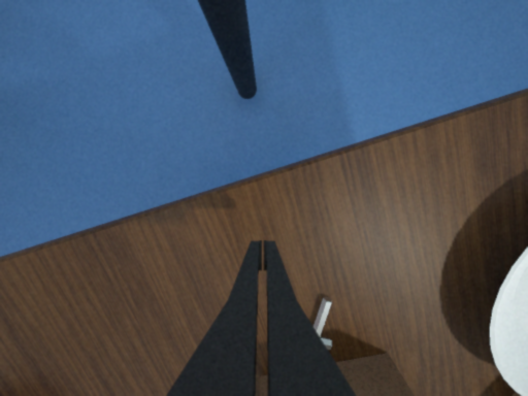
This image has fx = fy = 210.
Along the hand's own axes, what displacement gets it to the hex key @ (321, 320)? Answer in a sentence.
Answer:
Go 4.3 cm right, 7.5 cm down and 0.5 cm forward.
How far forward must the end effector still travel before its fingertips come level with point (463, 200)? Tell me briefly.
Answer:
About 3.3 cm, forward only.
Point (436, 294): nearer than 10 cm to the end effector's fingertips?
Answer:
nope
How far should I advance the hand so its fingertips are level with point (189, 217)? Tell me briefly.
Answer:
Looks like 3.1 cm.
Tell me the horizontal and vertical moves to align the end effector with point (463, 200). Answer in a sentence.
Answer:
The move is 13.5 cm right and 0.9 cm up.
